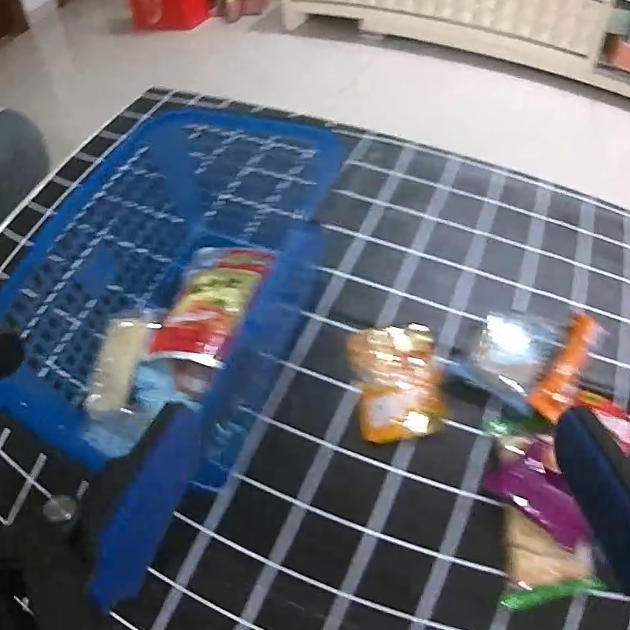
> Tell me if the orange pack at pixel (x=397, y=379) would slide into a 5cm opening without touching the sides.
Nope.
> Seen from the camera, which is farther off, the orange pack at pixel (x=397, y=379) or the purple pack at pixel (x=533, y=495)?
The farther one is the orange pack.
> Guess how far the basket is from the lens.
Maybe 30.0cm.
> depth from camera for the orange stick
It's roughly 33.0cm from the lens.
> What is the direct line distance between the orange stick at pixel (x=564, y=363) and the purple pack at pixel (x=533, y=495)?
Estimated: 10.2cm.
